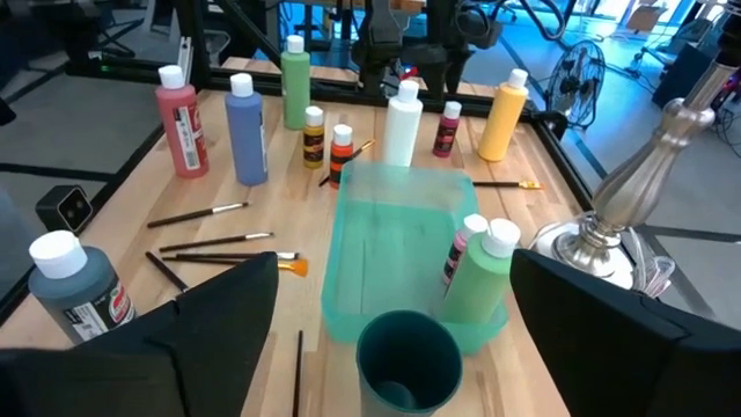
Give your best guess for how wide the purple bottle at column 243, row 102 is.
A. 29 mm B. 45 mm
B. 45 mm
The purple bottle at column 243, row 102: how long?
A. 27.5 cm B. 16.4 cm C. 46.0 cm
B. 16.4 cm
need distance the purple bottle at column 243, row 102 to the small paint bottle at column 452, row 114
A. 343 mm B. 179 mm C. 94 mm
A. 343 mm
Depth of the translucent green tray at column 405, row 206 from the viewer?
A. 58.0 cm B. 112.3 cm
A. 58.0 cm
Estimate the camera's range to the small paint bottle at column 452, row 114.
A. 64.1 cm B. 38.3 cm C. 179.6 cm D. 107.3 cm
A. 64.1 cm
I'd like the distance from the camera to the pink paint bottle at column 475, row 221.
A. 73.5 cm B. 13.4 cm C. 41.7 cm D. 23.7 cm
C. 41.7 cm
